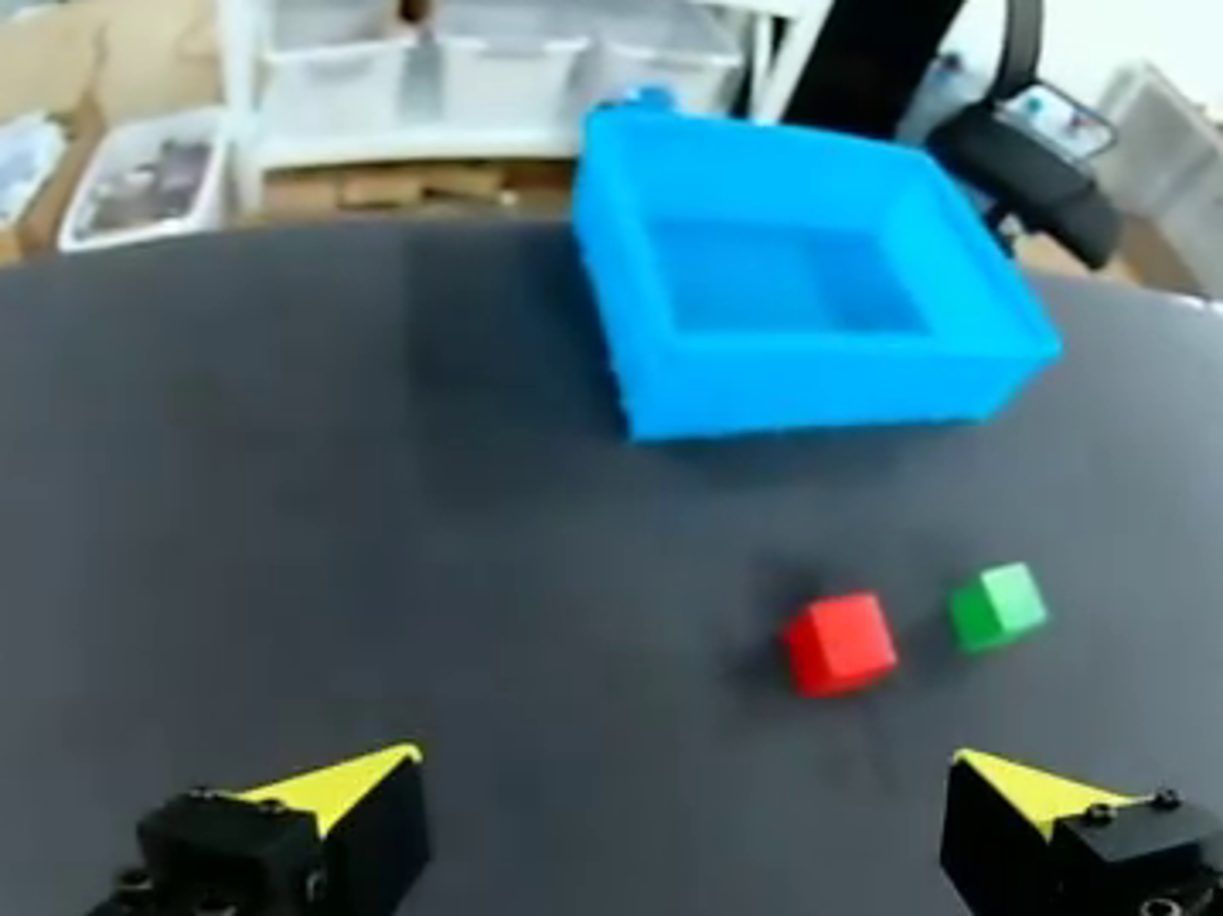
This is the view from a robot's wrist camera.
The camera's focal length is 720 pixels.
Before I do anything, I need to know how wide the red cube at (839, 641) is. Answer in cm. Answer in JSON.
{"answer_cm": 3.9}

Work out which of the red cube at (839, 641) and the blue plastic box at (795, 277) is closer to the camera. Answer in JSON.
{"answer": "red cube"}

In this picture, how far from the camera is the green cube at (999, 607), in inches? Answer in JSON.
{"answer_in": 11.6}

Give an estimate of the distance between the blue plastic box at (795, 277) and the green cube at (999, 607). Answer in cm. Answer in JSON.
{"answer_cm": 22.5}

